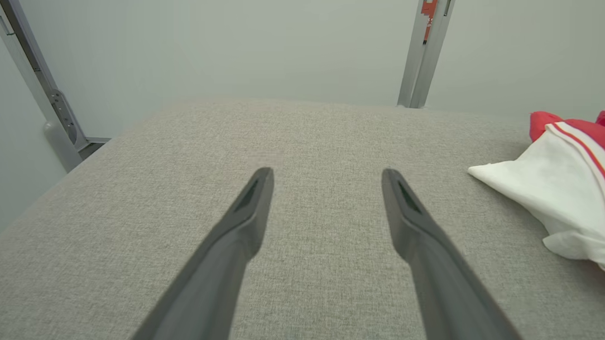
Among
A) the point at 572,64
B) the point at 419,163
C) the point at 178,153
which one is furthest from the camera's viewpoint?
the point at 572,64

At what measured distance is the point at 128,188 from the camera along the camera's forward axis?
26.7 cm

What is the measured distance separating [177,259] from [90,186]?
0.485 feet

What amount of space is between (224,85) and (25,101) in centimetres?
41.0

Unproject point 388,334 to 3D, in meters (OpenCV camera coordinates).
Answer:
(0.051, 0.098, 0.160)

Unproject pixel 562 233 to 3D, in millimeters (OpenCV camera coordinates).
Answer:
(193, 48, 186)

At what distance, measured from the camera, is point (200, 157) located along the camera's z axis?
0.982 feet

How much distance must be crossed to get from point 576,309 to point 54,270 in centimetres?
36.3

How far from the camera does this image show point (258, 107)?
409 millimetres

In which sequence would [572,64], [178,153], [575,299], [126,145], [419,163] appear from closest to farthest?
1. [575,299]
2. [419,163]
3. [178,153]
4. [126,145]
5. [572,64]

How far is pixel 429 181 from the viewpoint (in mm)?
258

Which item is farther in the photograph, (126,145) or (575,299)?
(126,145)

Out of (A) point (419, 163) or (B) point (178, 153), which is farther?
(B) point (178, 153)

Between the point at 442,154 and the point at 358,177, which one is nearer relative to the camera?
the point at 358,177

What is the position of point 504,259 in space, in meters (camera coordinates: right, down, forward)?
(0.151, 0.067, 0.192)

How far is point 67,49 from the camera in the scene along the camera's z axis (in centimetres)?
71.2

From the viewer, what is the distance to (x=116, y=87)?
0.767 metres

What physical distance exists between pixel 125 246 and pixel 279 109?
0.850 feet

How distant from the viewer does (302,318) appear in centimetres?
16.8

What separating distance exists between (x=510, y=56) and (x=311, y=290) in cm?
75.6

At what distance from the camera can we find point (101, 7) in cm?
64.5

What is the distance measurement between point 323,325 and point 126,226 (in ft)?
0.571

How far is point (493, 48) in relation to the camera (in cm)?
61.2
